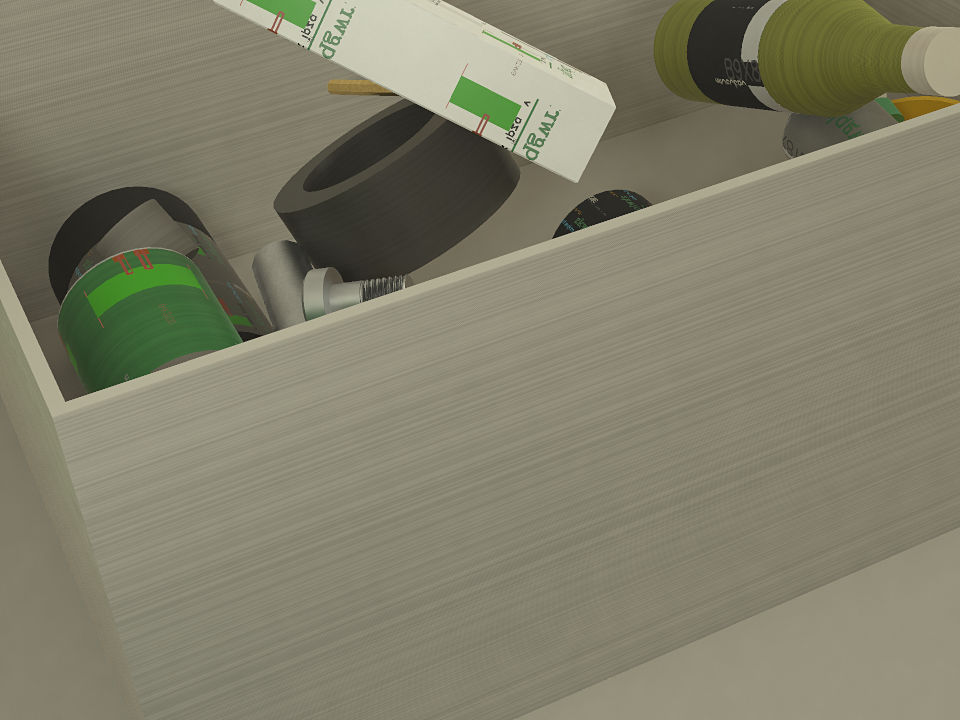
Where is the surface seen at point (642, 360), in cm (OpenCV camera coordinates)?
(5.9, 0.0, 59.7)

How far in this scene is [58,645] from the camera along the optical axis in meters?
0.73

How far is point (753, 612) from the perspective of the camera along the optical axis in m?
0.71

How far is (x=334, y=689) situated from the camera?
617mm

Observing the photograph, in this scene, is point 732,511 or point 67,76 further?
point 67,76

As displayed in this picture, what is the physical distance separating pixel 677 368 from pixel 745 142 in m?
0.45

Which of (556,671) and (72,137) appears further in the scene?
(72,137)

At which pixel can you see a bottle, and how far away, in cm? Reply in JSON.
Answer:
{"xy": [800, 55], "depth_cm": 78.2}

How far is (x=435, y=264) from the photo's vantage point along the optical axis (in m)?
0.94

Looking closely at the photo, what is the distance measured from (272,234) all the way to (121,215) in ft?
0.46

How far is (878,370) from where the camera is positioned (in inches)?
25.95

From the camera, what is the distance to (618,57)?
1.01 metres

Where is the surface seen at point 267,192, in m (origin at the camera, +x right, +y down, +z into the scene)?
(-0.124, -0.098, 0.955)

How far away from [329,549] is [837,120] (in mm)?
406

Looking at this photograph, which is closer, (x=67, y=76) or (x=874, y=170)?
(x=874, y=170)

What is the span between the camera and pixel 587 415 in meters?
0.60

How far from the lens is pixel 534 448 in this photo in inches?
23.49

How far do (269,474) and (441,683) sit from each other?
0.14 meters
